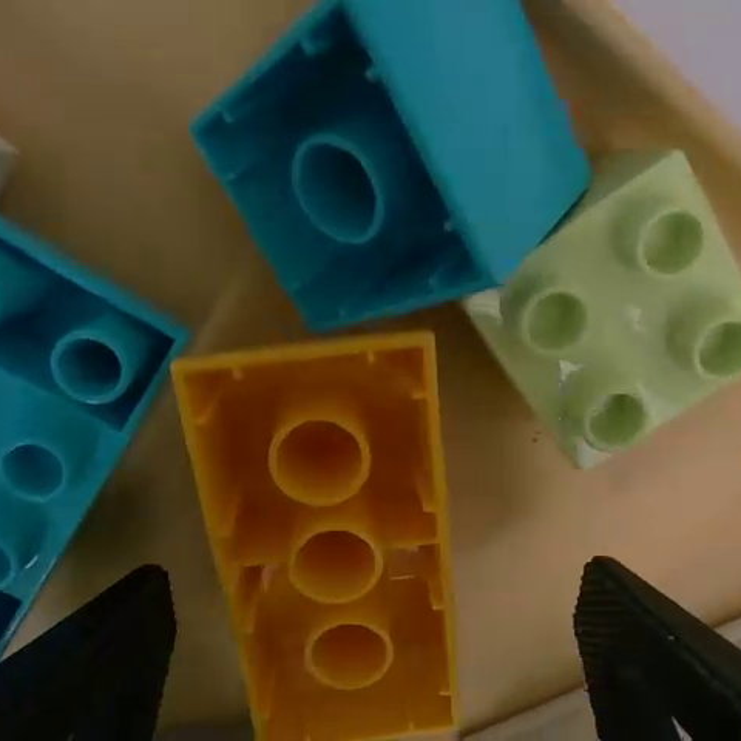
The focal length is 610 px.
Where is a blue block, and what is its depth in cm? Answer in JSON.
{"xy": [485, 124], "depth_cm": 6.4}
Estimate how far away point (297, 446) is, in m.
0.08
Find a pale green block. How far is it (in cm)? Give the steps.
Pixel: (638, 315)
Opposite edges: (507, 373), (724, 238)
Apparent size = sqrt((724 - 507)**2 + (373 - 238)**2) = 256 px
Real size ~ 3.1 cm
Depth = focal length * real size / apparent size = 610 * 3.1 / 256 = 7.4 cm
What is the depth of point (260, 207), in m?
0.08
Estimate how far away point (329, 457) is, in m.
0.08
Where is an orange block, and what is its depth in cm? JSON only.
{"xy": [408, 678], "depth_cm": 9.4}
